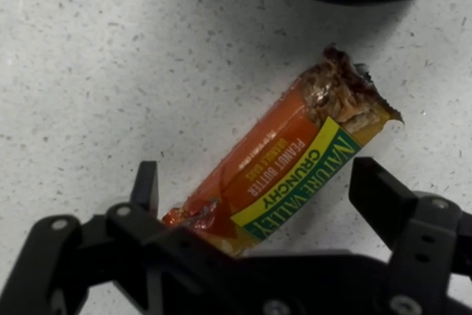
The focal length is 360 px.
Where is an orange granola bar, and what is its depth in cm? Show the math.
Location: (262, 161)
Edges: (250, 130), (315, 193)
Size in pixels = √((315 - 250)² + (193 - 130)²) = 91 px
True size ≈ 4.4 cm
Distance = focal length × true size / size in pixels = 360 × 4.4 / 91 = 17.4 cm
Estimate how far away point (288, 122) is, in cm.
16.5
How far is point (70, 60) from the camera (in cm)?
16.6
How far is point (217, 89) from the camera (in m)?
0.18
